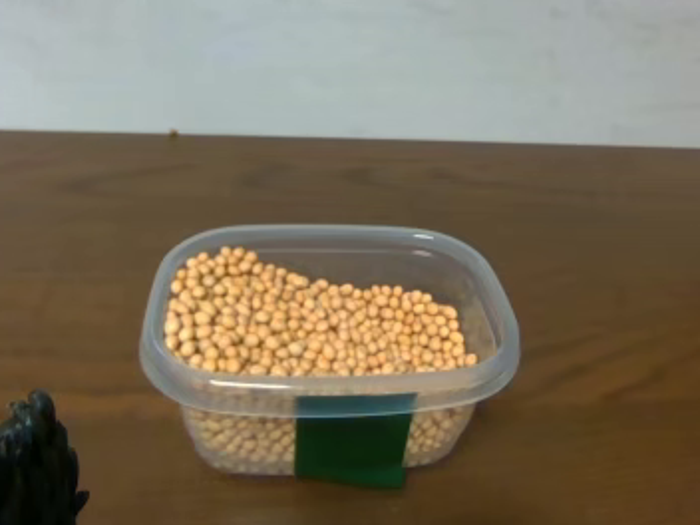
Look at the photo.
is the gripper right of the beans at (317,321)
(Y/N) Y
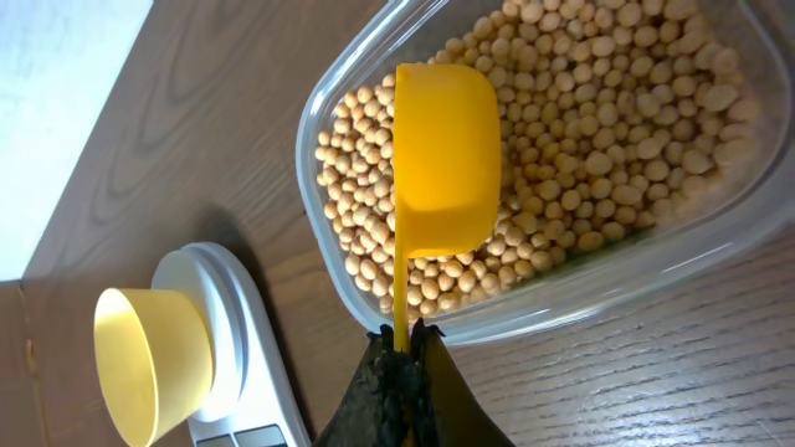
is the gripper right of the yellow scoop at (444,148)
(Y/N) N
